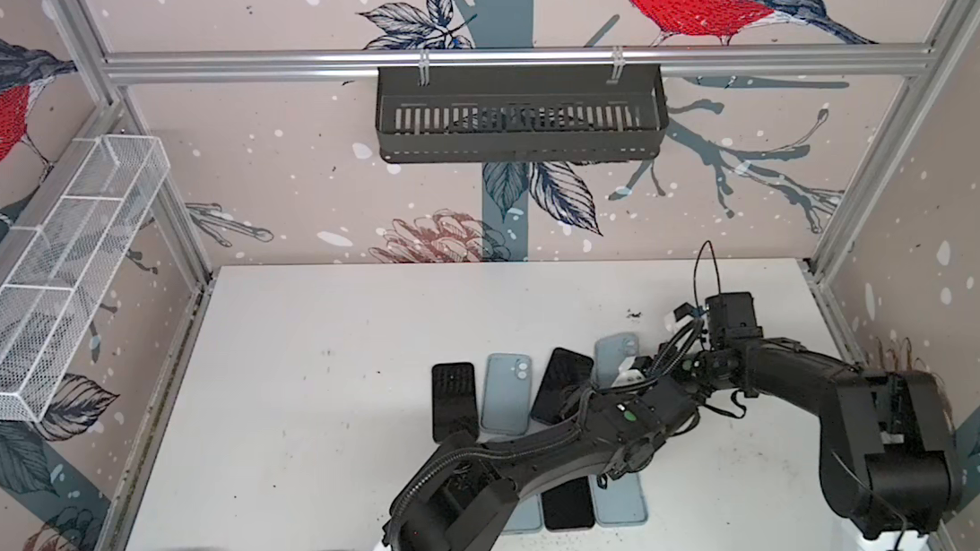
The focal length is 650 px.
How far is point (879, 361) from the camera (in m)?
1.116
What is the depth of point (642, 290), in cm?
123.7
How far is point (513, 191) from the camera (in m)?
1.176
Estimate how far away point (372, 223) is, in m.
1.230
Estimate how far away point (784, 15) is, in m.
0.948
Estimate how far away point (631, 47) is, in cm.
96.6
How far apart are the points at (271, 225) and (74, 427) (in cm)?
48.5
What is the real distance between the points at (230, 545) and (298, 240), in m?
0.577
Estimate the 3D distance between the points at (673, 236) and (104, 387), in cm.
101.0
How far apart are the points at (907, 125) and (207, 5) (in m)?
1.073
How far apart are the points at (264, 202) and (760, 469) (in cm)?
95.0
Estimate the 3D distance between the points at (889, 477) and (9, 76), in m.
1.064
